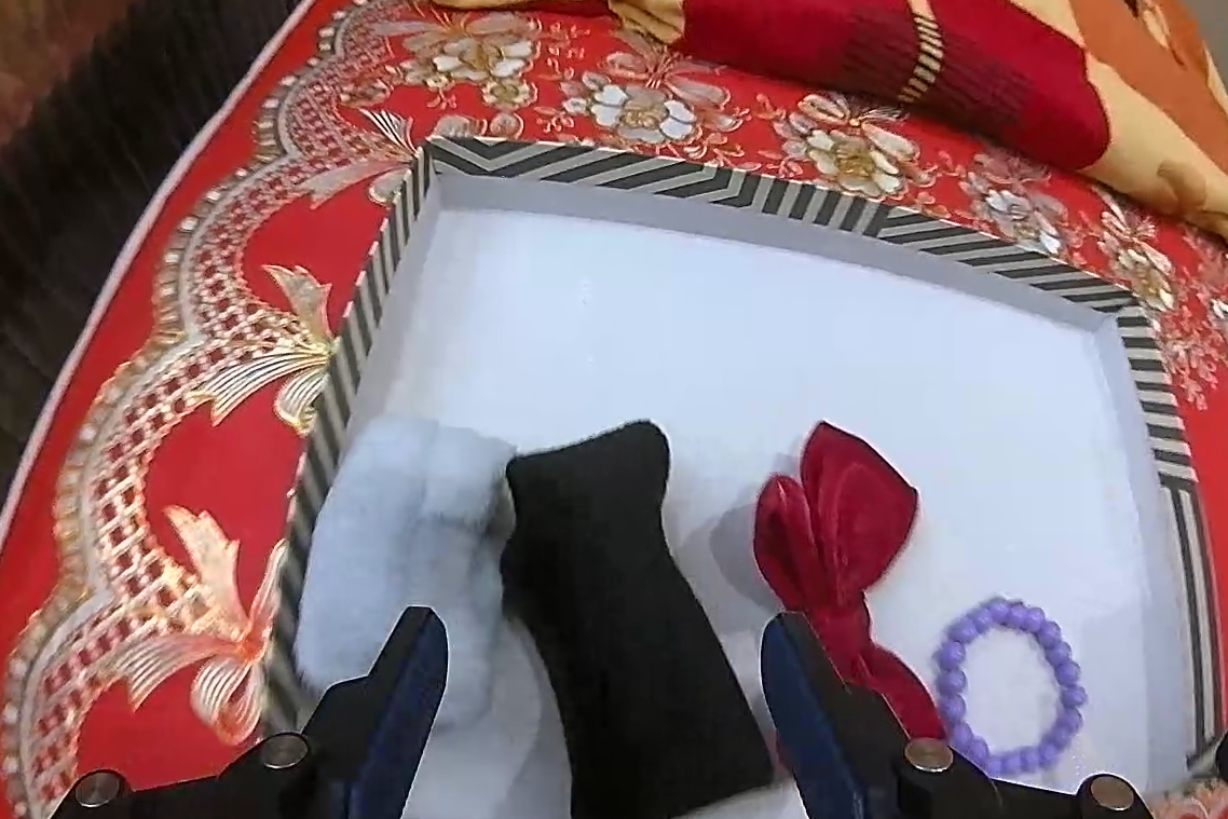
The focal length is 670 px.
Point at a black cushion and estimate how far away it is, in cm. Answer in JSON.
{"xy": [627, 626], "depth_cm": 16.0}
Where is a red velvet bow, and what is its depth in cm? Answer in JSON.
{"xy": [832, 537], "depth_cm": 18.8}
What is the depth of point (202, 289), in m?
0.23
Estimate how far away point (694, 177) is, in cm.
23.1
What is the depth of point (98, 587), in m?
0.18
